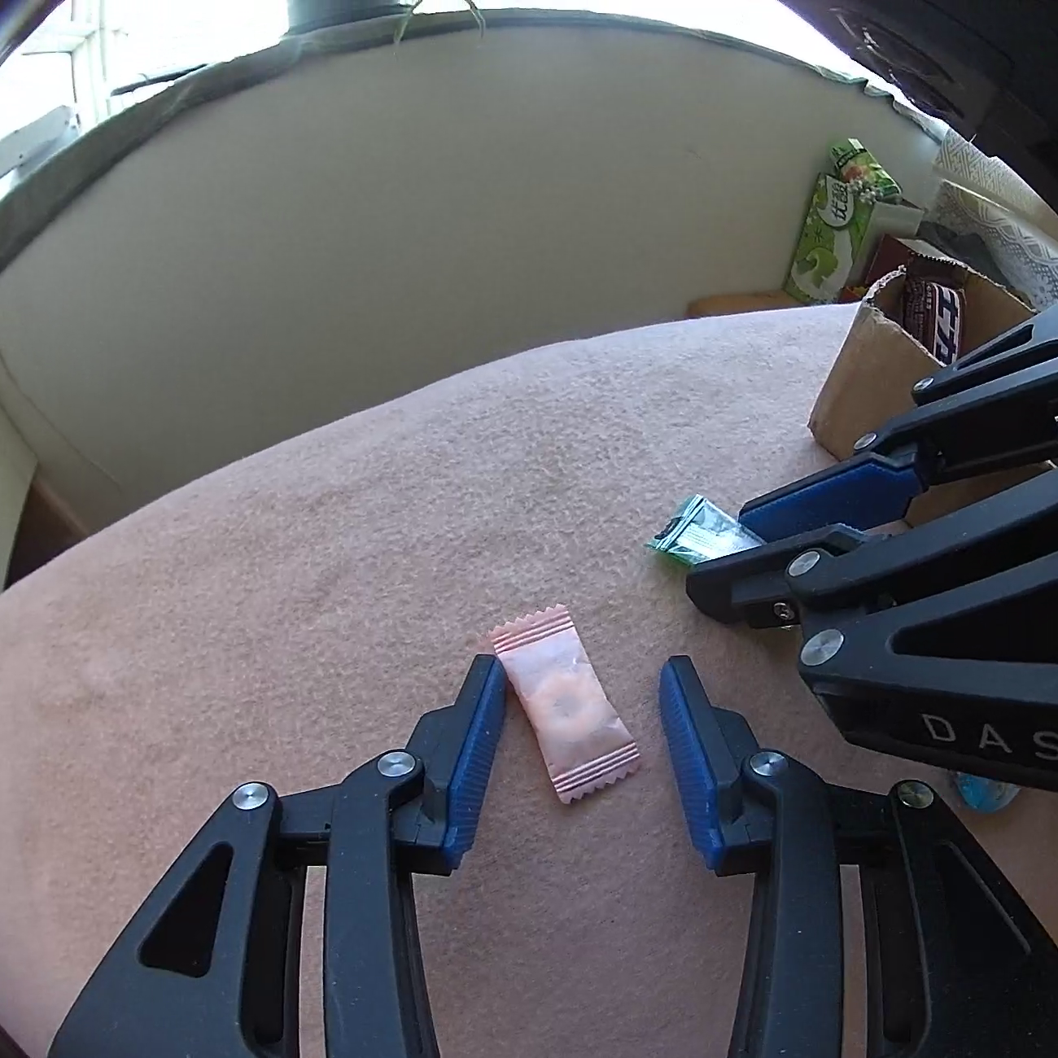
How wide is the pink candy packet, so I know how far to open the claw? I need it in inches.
0.8
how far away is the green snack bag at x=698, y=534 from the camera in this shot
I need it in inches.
5.5
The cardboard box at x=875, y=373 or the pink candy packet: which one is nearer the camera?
pink candy packet
